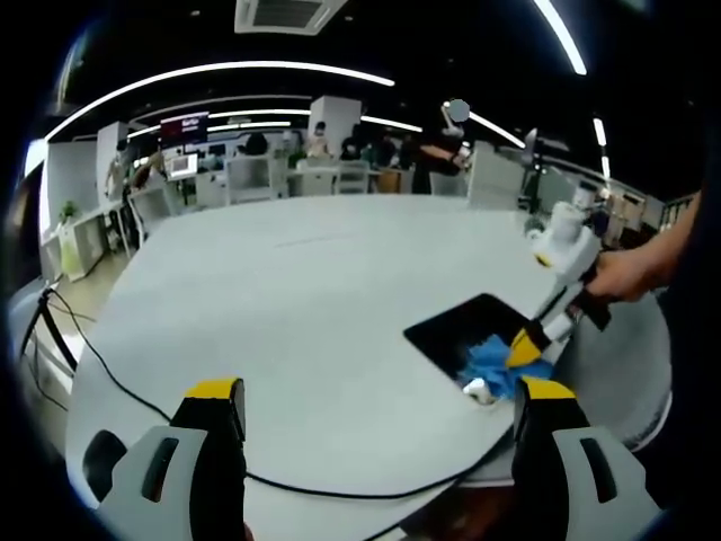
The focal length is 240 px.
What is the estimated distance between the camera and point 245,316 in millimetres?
325

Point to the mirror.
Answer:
(468,327)

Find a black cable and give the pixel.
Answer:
[121, 386]

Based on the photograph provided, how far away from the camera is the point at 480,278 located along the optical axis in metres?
0.505

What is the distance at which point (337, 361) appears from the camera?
274 mm

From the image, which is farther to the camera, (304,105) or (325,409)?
(304,105)

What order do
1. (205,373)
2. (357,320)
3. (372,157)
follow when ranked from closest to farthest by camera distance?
(205,373)
(357,320)
(372,157)

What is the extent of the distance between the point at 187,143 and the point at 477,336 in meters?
3.142

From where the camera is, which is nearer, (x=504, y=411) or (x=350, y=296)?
(x=504, y=411)

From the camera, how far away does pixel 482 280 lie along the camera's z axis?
501 millimetres

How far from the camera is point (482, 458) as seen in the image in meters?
0.163

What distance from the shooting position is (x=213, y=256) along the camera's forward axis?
0.493 meters

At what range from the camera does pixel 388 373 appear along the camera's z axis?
0.863ft

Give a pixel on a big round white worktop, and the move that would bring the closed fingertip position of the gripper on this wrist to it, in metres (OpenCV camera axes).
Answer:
[293,304], offset (-0.122, -0.003, 0.241)

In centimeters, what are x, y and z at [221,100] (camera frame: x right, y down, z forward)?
(-219.6, -254.1, 226.2)

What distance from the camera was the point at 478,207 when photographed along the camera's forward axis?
1.282 m

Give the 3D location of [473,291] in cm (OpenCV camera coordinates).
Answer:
(20.6, 3.3, 45.2)

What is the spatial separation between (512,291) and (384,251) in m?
0.319

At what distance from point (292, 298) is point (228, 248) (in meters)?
0.304

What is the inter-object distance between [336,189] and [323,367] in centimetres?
301.3

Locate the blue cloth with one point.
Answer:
(493, 363)
